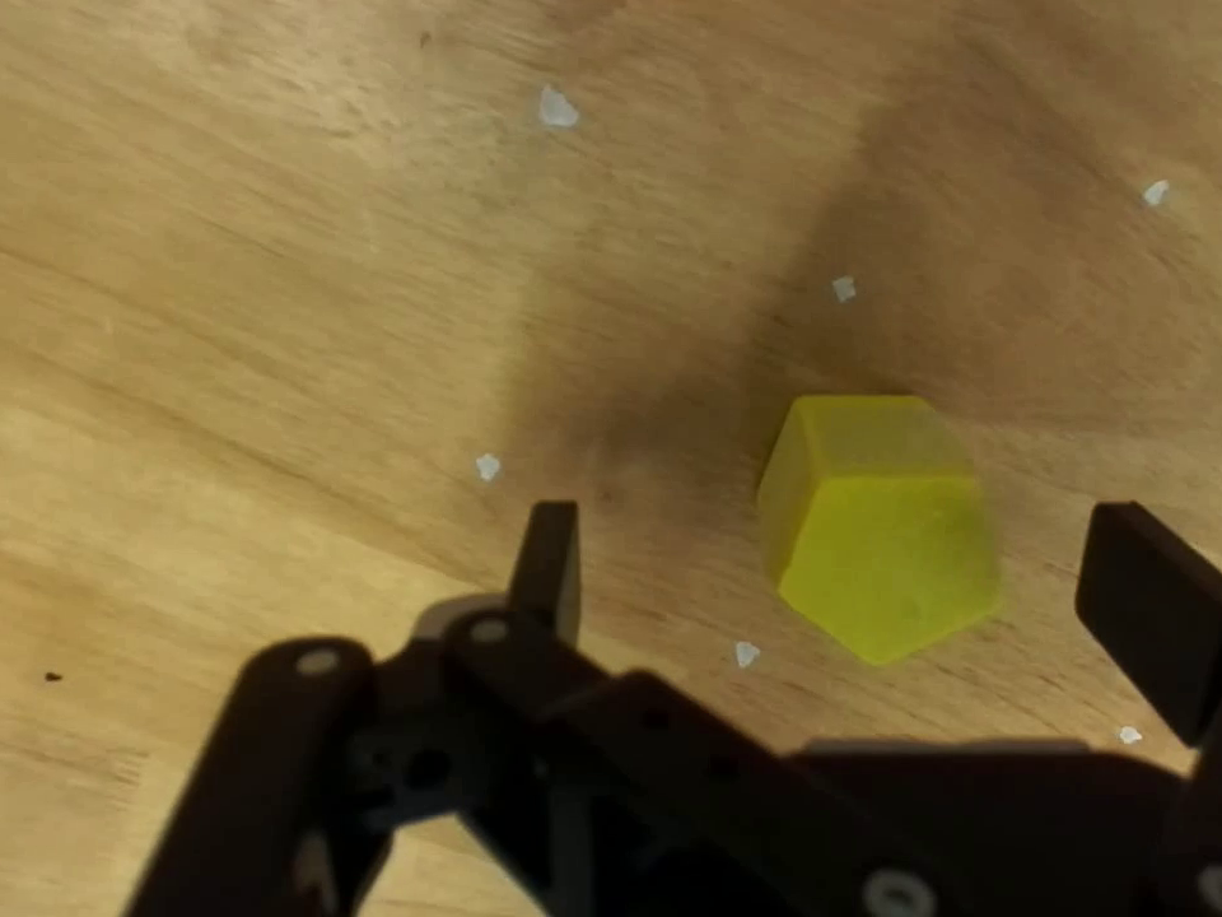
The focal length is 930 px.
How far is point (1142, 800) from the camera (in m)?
0.089
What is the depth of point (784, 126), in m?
0.187
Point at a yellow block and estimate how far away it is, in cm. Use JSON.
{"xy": [875, 530], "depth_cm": 17.1}
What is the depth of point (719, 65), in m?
0.183
